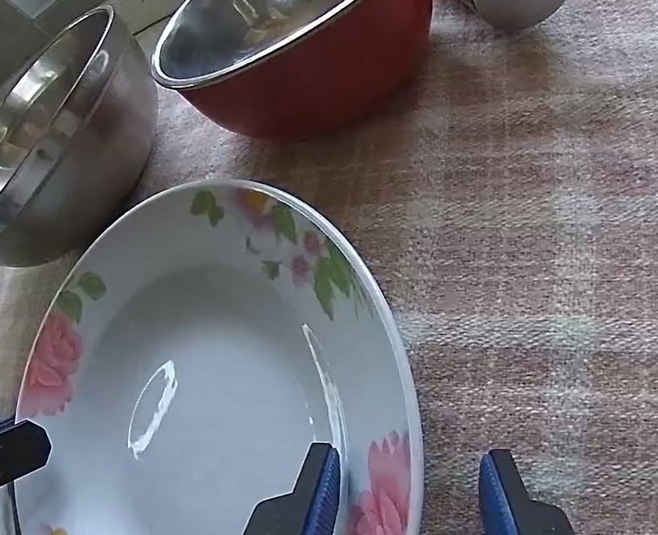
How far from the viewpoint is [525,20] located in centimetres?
16.5

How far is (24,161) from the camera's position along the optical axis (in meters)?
0.170

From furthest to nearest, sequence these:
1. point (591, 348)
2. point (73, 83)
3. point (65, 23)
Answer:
1. point (65, 23)
2. point (73, 83)
3. point (591, 348)

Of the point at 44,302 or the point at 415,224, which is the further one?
the point at 44,302

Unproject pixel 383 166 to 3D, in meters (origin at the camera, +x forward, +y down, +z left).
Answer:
(0.175, -0.036, -0.019)

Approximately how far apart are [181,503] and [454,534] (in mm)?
96

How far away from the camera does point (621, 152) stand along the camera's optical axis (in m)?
0.136

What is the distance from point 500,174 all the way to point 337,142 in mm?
66

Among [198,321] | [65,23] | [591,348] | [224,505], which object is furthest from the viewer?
[65,23]

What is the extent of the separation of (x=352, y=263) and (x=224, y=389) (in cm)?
7.3

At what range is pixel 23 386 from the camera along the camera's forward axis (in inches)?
7.19

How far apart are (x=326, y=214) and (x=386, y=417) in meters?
0.088

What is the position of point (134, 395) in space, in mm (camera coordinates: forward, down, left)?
(184, 48, 78)

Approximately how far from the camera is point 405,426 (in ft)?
0.332

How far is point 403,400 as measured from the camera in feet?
0.339

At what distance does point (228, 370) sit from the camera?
0.165m

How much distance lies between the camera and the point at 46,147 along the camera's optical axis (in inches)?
6.86

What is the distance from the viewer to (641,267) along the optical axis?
4.76 inches

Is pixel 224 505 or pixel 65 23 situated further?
pixel 65 23

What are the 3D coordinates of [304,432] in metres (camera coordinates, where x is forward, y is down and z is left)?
(0.143, 0.048, 0.008)

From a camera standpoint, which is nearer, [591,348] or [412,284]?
[591,348]

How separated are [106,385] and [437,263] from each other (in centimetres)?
13.8

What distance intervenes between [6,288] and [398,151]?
0.280m
